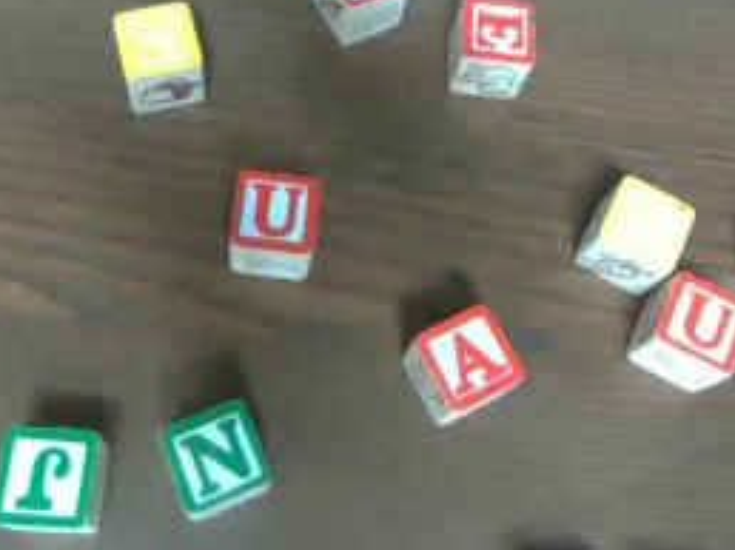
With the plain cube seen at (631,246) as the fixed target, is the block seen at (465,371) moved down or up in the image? up
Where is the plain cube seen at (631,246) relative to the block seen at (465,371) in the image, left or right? right
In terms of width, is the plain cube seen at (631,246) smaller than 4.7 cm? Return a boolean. true
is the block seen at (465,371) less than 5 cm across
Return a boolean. true
